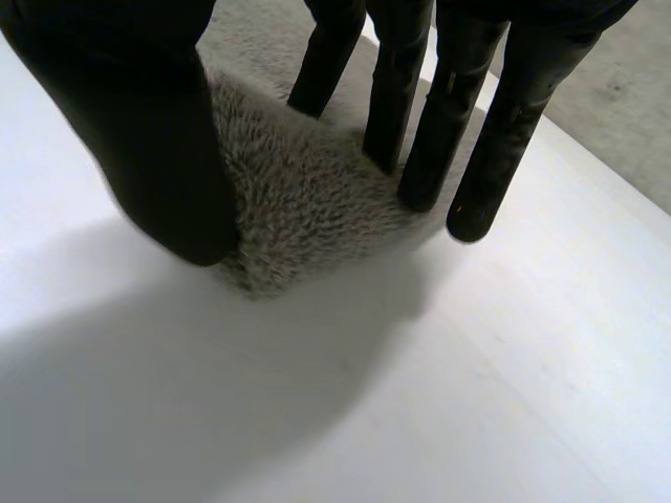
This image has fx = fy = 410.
**Question:** Tell me the distance from the viewpoint to pixel (96, 405). (in mm) A rough figure will do. Say it as you would aloud.
**Answer:** One hundred eighty-eight millimetres.

**Question:** So how far away from us is pixel (43, 371) in this picture? (in mm) A rough figure will do. Say it as you would aloud.
**Answer:** One hundred eighty-eight millimetres.

**Question:** Compute the depth difference, pixel (458, 483) minus pixel (52, 482). (in mm) A rough figure will do. Say it as you would aloud.
**Answer:** Fifty millimetres.

**Question:** Distance of pixel (52, 482) relative to pixel (536, 249)? (in mm) A rough figure will do. Say it as you would aloud.
**Answer:** Three hundred fifty-six millimetres.

**Question:** How much farther than pixel (265, 392) is pixel (506, 407) from the camera? (in mm) A rough figure will do. Say it as you would aloud.
**Answer:** Forty-two millimetres.

**Question:** So is pixel (536, 249) further from the camera than 160 millimetres, would you say? (yes/no)
**Answer:** Yes.

**Question:** dist pixel (458, 483) to pixel (506, 407)? (in mm) A rough figure will do. Say it as you would aloud.
**Answer:** Sixty-two millimetres.

